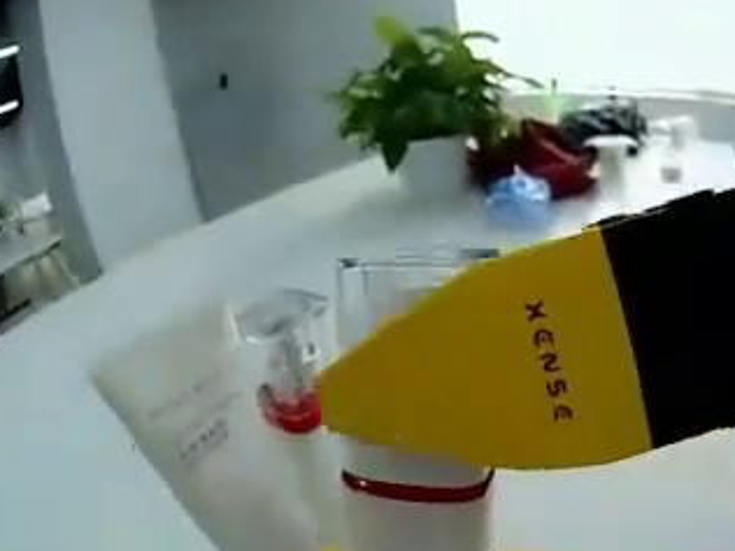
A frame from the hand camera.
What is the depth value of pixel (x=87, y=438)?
Pixel (x=87, y=438) appears at a camera distance of 0.43 m.
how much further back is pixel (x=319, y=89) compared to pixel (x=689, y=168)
How much farther pixel (x=319, y=89) is than pixel (x=689, y=168) from the camera: 1.68 m.
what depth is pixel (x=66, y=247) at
Measured from the camera, pixel (x=66, y=247) is 2.58 m away.
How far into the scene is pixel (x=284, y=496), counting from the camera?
Pixel (x=284, y=496) has a depth from the camera of 0.20 m.
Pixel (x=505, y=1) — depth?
The distance from the camera to pixel (x=505, y=1) comes out to 1.95 m.
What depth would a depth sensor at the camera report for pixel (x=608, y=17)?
In this image, the depth of pixel (x=608, y=17) is roughly 1.72 m.
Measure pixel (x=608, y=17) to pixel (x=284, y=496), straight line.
The actual distance between pixel (x=608, y=17) and pixel (x=284, y=496) is close to 2.21 m.
